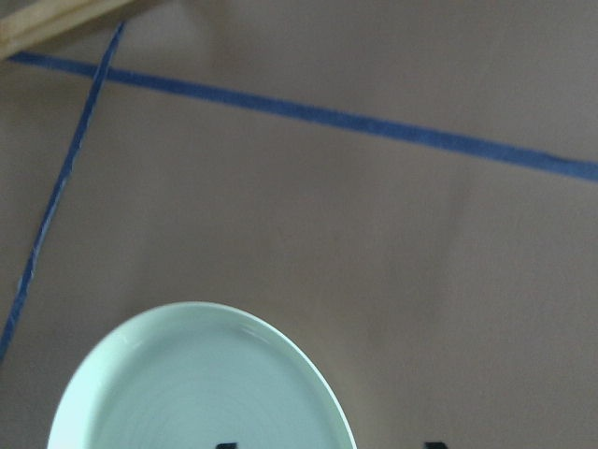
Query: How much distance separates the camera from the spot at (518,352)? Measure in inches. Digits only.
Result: 8.9
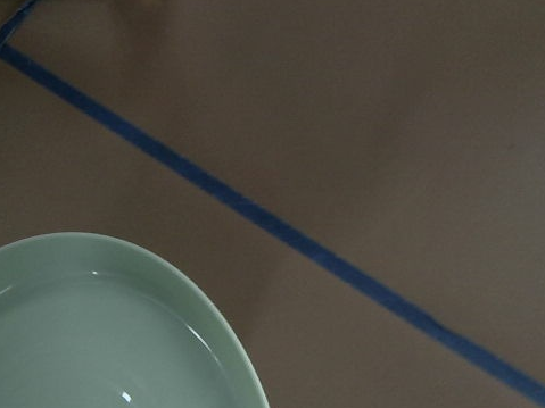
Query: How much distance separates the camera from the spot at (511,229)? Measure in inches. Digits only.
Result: 11.6
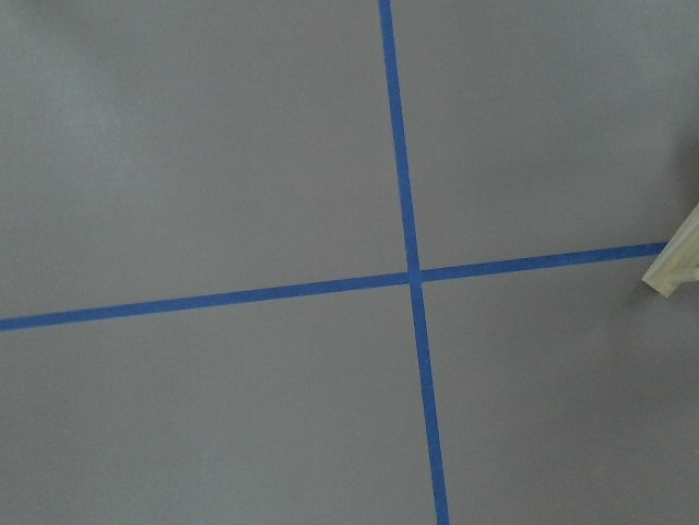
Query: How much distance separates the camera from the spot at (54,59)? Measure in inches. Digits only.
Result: 18.0
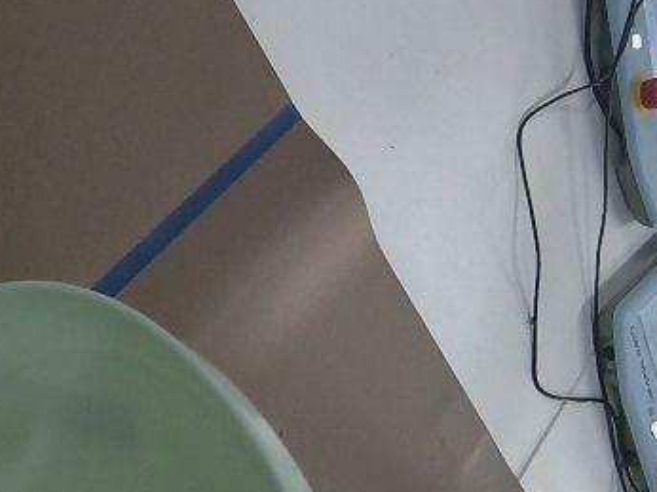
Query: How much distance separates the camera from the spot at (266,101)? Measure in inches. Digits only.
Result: 17.7
